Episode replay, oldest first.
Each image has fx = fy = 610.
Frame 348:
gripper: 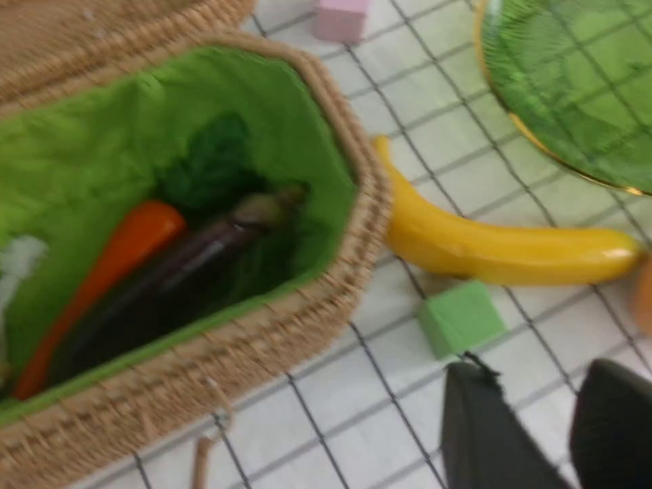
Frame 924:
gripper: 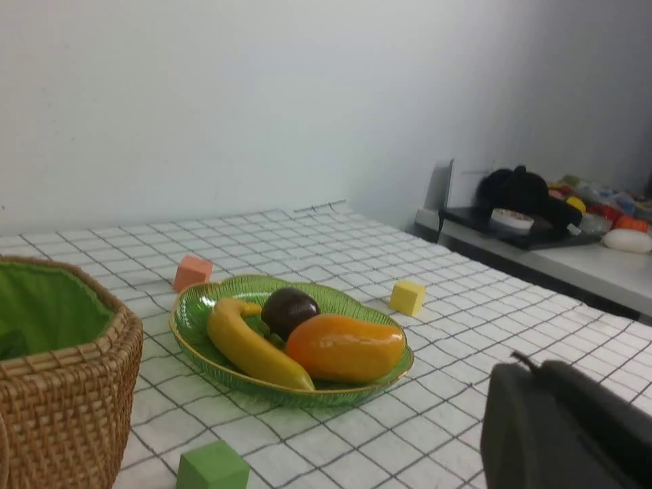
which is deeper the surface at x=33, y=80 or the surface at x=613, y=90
surface at x=613, y=90
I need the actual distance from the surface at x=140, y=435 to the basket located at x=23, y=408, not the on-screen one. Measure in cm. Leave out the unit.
17.3
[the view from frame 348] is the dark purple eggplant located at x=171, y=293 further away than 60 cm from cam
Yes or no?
no
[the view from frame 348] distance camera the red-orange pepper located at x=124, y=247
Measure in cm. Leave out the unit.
32.9
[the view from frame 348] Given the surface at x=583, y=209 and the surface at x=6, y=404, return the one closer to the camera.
surface at x=6, y=404
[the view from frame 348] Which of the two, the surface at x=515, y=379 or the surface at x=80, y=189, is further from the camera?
surface at x=515, y=379
